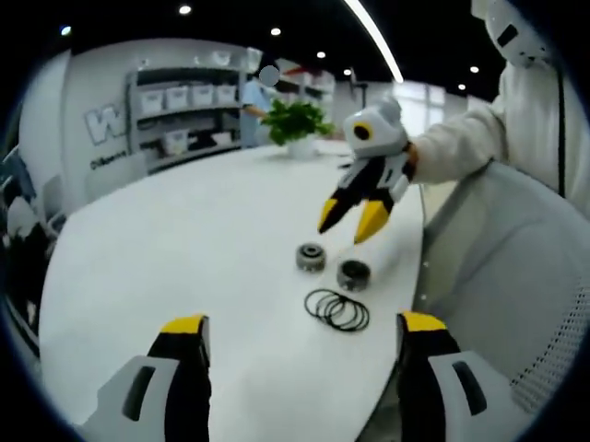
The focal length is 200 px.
### What is the depth value of the wheel at (312, 257) (cm)?
Estimated at 25.2cm.

### Looking at the wheel at (312, 257), how wide is it (cm)?
3.8cm or so.

